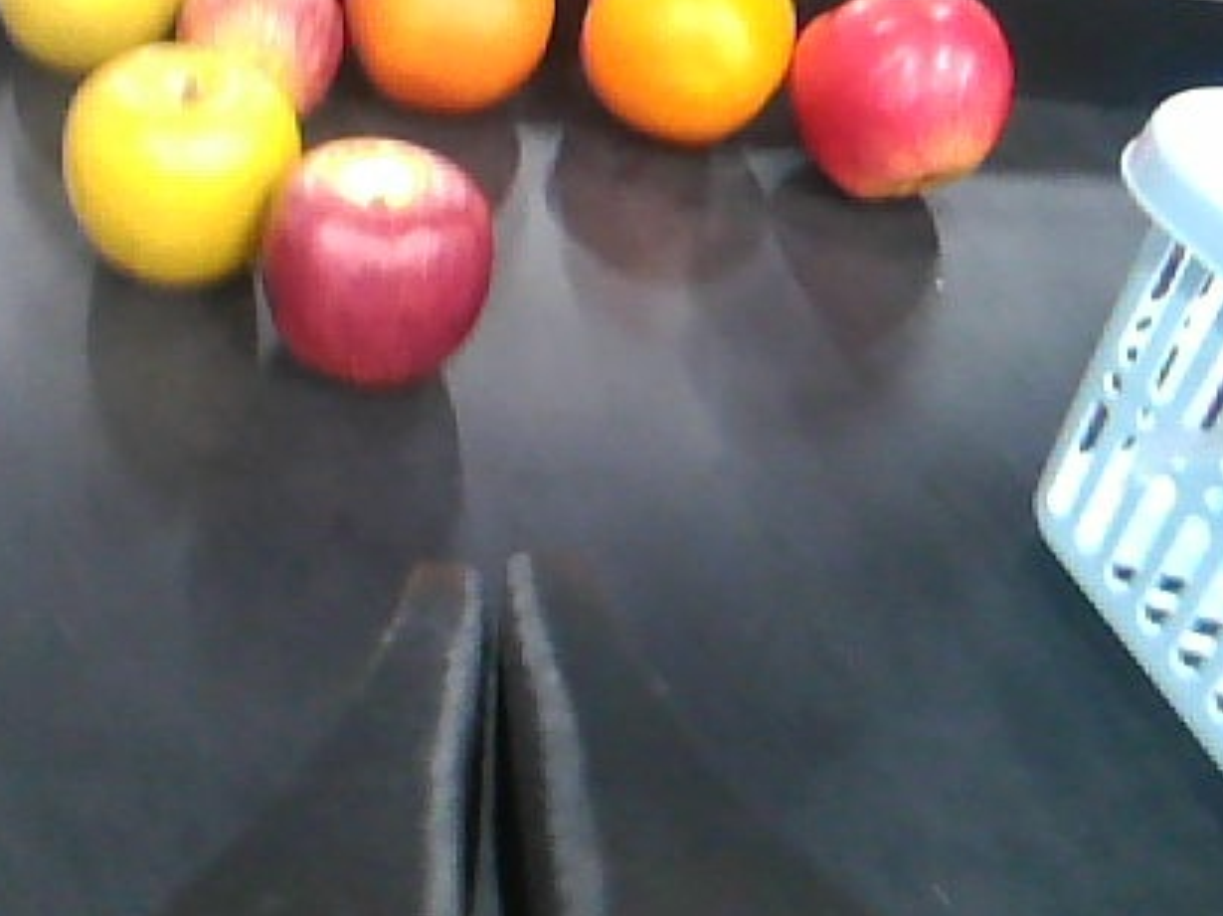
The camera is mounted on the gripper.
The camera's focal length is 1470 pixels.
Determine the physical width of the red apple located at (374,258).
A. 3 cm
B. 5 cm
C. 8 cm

C. 8 cm

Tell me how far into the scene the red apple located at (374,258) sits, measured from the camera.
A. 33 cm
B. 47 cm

B. 47 cm

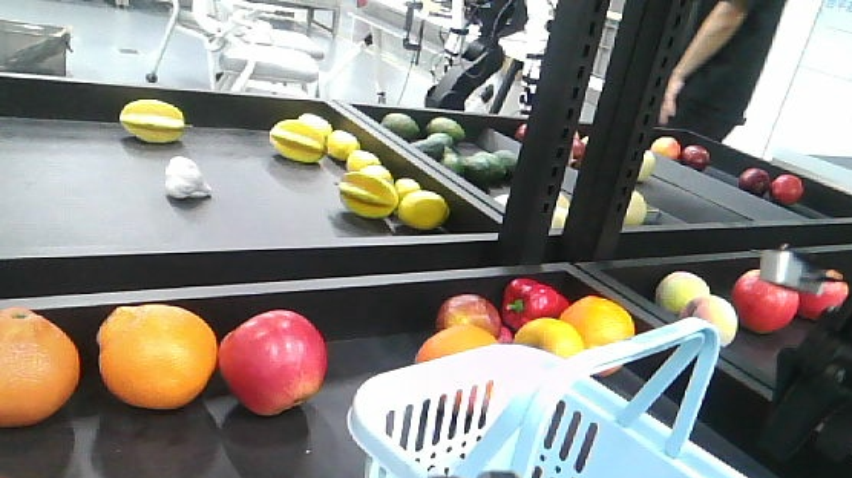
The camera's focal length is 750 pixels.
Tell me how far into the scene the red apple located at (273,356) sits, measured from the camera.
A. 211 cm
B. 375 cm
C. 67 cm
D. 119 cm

C. 67 cm

